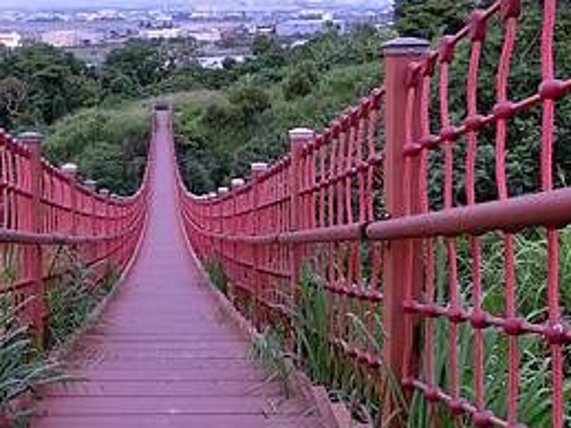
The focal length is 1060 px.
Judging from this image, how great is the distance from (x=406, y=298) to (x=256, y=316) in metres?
3.32

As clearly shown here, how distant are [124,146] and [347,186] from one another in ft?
106

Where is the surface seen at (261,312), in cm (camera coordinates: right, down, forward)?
(-13, 52, 574)

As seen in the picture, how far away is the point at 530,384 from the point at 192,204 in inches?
447

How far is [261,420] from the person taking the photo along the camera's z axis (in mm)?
3466

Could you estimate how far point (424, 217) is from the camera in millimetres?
2338

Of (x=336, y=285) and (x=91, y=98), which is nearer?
(x=336, y=285)

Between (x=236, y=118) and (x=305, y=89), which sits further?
(x=236, y=118)

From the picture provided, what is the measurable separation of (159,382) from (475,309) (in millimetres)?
2155

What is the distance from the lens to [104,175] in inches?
1255

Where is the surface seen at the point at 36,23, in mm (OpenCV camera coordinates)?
(-10745, -8241, 44713)

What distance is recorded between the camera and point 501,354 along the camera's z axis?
9.10 ft

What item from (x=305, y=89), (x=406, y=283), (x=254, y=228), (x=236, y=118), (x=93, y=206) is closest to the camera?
(x=406, y=283)

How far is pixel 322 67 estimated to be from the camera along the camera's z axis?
27.8 m

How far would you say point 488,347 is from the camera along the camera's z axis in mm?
2733

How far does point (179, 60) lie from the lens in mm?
61911

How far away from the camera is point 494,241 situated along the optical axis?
17.8ft

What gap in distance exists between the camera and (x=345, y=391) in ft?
10.9

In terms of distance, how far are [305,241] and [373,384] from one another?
0.96 metres

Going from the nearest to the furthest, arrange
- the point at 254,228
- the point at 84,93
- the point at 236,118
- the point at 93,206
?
the point at 254,228, the point at 93,206, the point at 236,118, the point at 84,93

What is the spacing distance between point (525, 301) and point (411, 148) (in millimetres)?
1739

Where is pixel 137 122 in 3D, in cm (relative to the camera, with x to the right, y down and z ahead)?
(-550, -341, 3916)

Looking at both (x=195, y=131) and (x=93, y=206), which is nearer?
(x=93, y=206)
